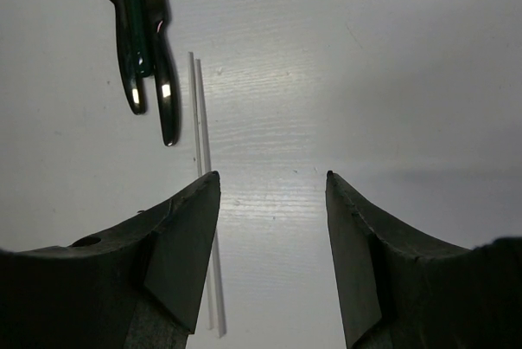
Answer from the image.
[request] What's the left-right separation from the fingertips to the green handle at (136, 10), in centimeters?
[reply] Left by 11.6 cm.
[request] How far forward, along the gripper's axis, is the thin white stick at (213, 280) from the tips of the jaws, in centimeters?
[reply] 0.9 cm.
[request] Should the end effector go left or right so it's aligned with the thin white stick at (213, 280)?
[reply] Left.
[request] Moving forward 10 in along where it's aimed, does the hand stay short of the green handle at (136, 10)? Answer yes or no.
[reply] No.
